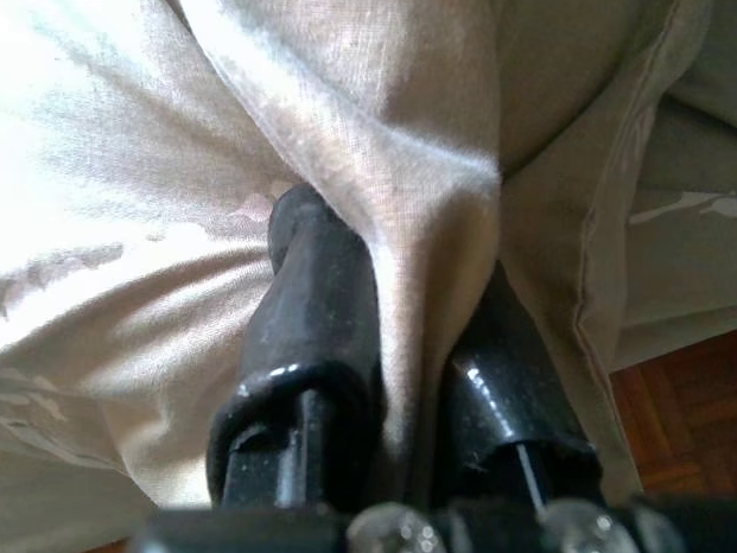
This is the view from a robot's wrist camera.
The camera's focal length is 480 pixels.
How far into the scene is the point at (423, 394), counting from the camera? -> 6 cm
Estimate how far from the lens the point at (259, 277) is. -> 10 cm
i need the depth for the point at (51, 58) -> 9 cm
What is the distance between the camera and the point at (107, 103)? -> 9 cm
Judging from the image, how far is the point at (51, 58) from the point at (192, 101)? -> 3 cm
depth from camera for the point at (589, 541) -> 5 cm
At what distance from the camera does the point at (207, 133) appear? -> 9 cm
